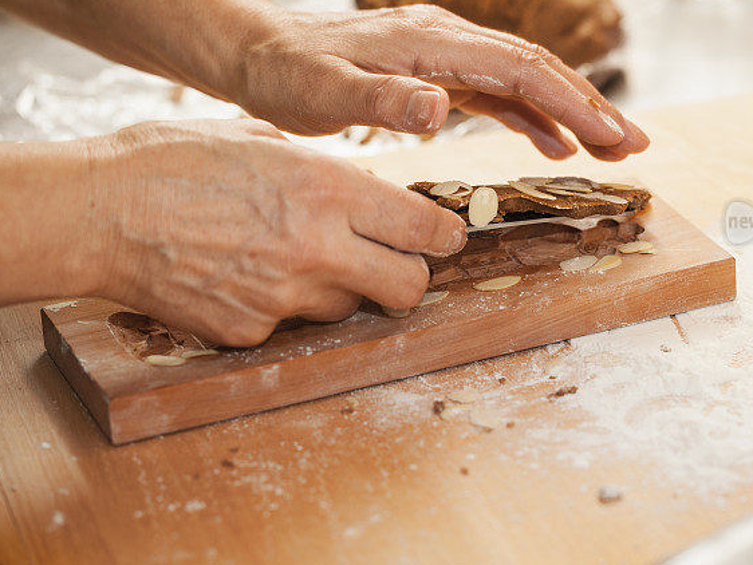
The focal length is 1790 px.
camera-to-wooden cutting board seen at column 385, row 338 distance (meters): 0.827
